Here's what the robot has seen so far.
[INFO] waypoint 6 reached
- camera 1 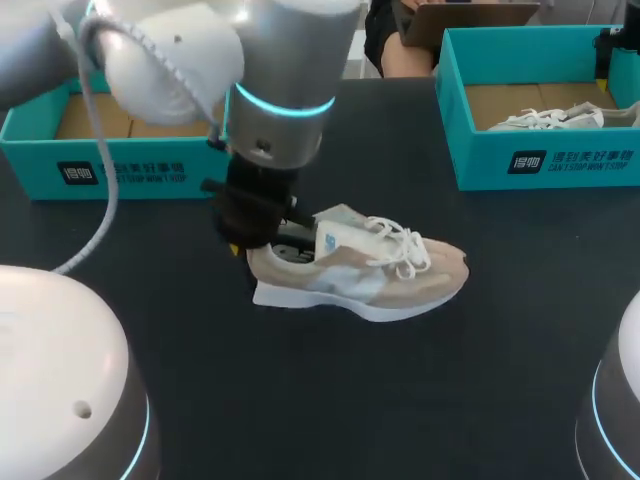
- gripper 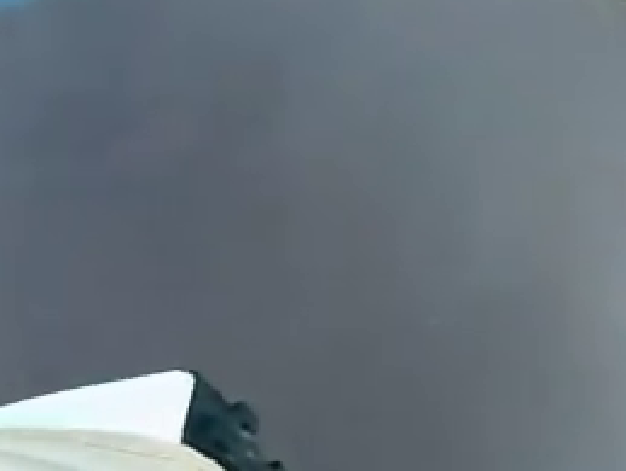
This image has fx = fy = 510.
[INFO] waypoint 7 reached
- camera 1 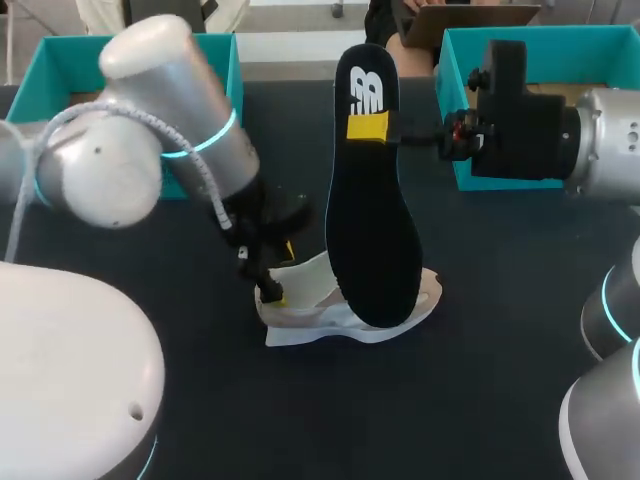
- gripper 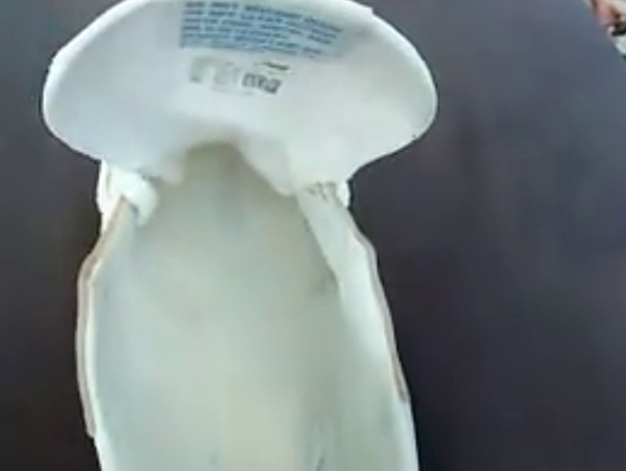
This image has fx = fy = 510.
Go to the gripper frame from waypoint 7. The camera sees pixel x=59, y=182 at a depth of 25.6 cm.
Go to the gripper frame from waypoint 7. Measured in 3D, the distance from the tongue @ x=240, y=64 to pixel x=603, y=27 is 54.9 cm.
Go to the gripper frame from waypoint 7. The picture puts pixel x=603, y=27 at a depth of 48.1 cm.
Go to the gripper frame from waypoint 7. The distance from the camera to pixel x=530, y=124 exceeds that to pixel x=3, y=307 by 13.4 cm.
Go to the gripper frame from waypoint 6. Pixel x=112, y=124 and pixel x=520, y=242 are 30.5 cm apart.
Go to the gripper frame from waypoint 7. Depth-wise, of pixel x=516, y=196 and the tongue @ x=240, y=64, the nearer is the tongue @ x=240, y=64.
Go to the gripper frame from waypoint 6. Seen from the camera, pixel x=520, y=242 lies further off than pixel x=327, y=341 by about 6.2 cm.
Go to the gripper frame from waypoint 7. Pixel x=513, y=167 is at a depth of 31.8 cm.
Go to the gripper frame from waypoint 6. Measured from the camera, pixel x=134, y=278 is 29.1 cm away.
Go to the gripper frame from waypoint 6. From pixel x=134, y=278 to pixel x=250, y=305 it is 7.2 cm.
